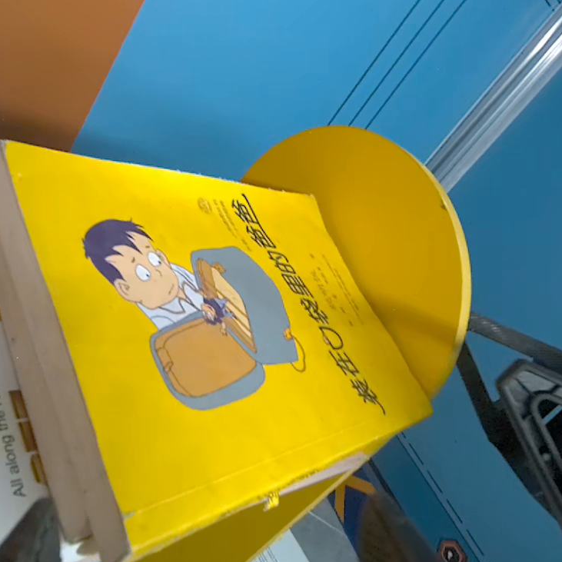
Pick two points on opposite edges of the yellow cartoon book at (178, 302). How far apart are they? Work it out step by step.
Physical span ~ 14.6 cm
Edge pixels: (120, 163), (263, 502)
Span in pixels = sqrt((263 - 120)**2 + (502 - 163)**2) = 368 px
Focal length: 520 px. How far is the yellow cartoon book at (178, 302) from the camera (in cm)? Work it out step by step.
Depth = focal length * physical span / span in pixels = 520 * 14.6 / 368 = 20.6 cm
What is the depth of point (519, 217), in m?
0.78
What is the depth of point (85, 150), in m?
0.56
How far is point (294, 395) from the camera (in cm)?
21.5
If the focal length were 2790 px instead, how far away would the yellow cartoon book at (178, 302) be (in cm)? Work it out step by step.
Depth = focal length * physical span / span in pixels = 2790 * 14.6 / 368 = 110.7 cm
